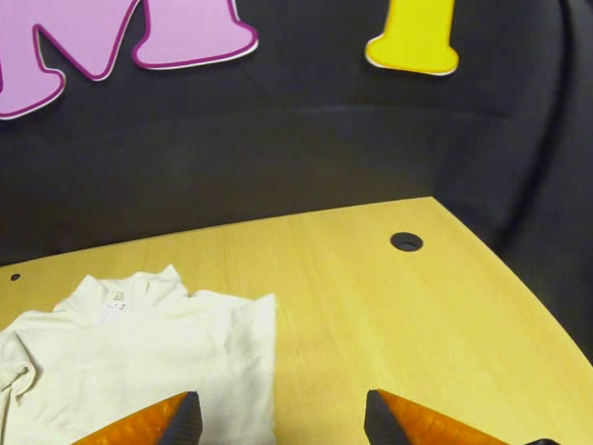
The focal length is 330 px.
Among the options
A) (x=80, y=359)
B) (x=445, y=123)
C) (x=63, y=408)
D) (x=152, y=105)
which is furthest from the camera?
(x=445, y=123)

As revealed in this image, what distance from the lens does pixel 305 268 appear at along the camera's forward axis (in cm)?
44.8

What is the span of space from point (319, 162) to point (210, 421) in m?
0.436

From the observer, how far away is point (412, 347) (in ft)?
1.029

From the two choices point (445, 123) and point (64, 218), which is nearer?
point (64, 218)

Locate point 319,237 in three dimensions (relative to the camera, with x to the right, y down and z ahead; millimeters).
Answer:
(37, 27, 514)

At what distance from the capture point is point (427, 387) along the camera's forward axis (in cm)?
26.5

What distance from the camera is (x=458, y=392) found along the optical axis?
254 mm

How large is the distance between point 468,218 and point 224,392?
63.2 cm

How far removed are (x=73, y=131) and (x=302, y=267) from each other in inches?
15.29

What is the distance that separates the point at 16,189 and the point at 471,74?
77.4 cm

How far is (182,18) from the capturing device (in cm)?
29.9

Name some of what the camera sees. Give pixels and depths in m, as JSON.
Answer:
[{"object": "worktop", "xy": [433, 342], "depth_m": 0.316}, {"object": "cream garment", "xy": [129, 362], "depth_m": 0.290}]

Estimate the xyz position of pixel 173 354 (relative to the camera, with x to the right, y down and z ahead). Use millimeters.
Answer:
(-134, 162, 311)

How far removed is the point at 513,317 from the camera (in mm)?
332

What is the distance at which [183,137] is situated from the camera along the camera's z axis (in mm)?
418

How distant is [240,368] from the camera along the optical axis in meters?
0.286

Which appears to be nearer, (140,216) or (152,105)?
(152,105)
